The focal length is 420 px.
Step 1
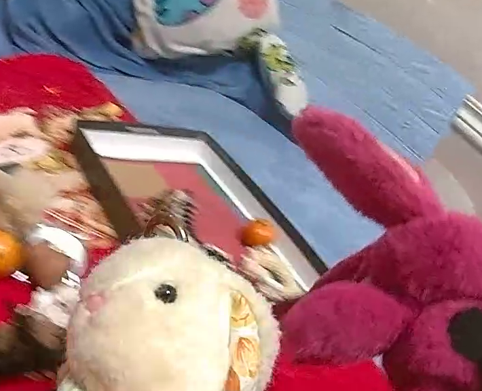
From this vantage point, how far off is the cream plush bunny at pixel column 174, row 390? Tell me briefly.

About 84 mm from the camera.

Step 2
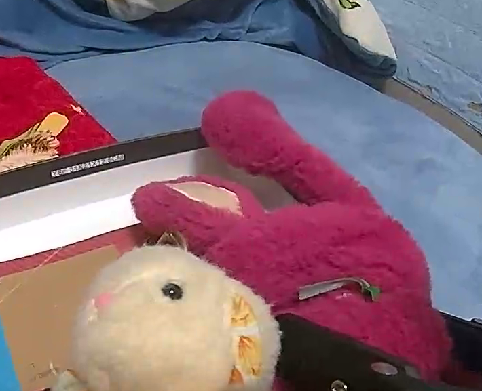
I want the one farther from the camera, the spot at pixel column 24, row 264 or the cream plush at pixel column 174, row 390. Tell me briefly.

The spot at pixel column 24, row 264 is further.

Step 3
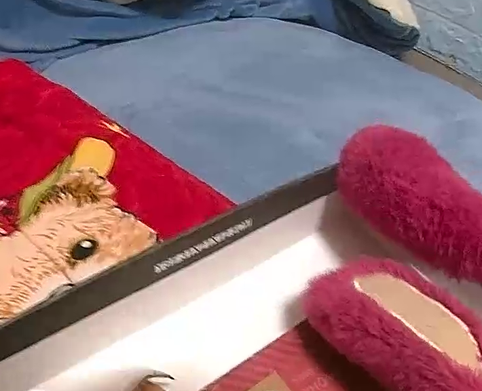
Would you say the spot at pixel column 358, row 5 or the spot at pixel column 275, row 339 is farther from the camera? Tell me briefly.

I think the spot at pixel column 358, row 5.

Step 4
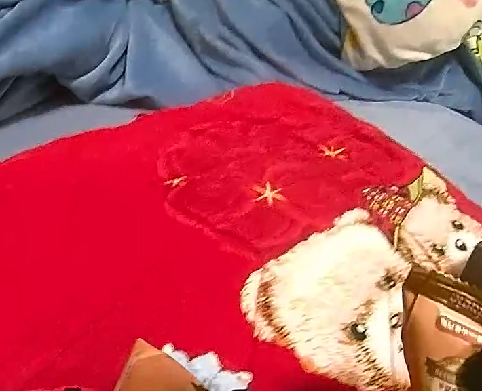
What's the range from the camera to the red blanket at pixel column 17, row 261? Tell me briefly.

219 mm.

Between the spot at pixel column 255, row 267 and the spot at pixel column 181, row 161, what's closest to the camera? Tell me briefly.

The spot at pixel column 255, row 267 sits closer.

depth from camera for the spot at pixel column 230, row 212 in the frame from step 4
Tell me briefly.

I'd say 295 mm.

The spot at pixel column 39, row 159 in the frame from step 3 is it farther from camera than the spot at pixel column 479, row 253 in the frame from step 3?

Yes

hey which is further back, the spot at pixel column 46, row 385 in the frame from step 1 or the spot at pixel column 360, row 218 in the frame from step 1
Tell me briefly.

The spot at pixel column 360, row 218 in the frame from step 1 is farther.

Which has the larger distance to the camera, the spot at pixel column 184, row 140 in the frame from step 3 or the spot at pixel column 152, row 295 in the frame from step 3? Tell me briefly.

Looks like the spot at pixel column 184, row 140 in the frame from step 3.

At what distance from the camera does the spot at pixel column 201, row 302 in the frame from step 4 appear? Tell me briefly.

222 mm or so.

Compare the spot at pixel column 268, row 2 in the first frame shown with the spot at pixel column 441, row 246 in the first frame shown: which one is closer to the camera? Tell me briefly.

The spot at pixel column 441, row 246 in the first frame shown, it seems.

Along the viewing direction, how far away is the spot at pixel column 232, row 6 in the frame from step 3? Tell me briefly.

It's 554 mm away.

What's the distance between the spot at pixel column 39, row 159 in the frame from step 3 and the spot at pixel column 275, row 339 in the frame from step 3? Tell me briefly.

Close to 174 mm.

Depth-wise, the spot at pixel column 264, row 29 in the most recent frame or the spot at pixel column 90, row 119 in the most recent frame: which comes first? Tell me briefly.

Going with the spot at pixel column 90, row 119 in the most recent frame.

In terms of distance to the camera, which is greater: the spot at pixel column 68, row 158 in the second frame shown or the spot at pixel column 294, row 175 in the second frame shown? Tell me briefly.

The spot at pixel column 68, row 158 in the second frame shown is further.

